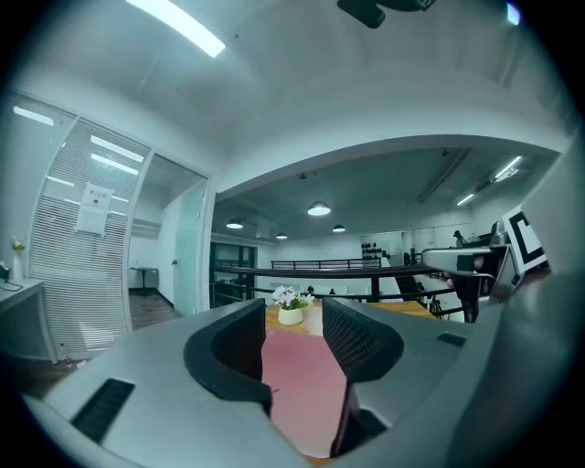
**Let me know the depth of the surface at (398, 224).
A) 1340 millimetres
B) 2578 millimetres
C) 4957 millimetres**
C

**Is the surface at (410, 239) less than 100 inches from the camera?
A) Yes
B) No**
B

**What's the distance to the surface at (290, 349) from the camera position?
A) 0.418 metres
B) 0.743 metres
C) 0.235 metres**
A

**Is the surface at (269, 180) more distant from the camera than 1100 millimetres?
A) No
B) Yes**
B

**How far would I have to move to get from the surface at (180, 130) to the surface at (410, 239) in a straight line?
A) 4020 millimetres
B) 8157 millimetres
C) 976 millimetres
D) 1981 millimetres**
B

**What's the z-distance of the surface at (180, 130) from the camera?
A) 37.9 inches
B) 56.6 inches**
B

